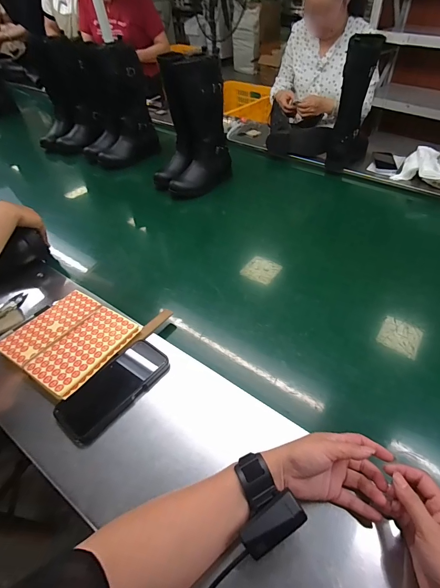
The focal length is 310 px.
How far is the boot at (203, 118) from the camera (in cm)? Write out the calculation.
Edges: (207, 54), (198, 197)
Real size parallel to the image plane ≈ 42.2 cm
Apparent size = √((207 - 198)² + (197 - 54)²) = 143 px
Depth = focal length × real size / apparent size = 310 × 42.2 / 143 = 91.5 cm
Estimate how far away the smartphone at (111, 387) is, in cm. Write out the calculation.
Edges: (64, 433), (160, 350)
Real size parallel to the image plane ≈ 20.0 cm
Apparent size = √((160 - 64)² + (433 - 350)²) = 127 px
Depth = focal length × real size / apparent size = 310 × 20.0 / 127 = 48.8 cm
